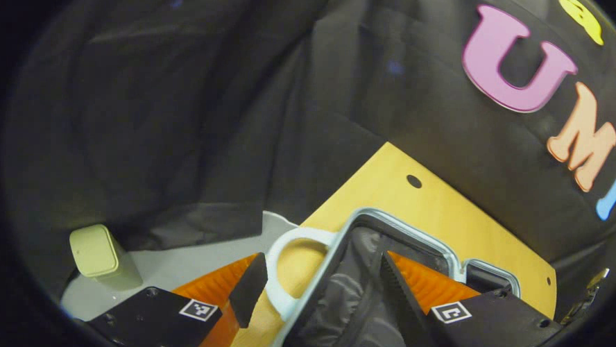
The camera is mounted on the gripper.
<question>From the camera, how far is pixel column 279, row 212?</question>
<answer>1131 millimeters</answer>
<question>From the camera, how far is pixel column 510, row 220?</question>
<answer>517 millimeters</answer>
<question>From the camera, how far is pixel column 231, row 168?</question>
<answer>763 millimeters</answer>
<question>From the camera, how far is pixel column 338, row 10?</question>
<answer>498 millimeters</answer>
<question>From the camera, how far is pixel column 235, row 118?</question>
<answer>632 millimeters</answer>
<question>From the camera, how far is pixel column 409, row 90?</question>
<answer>558 millimeters</answer>
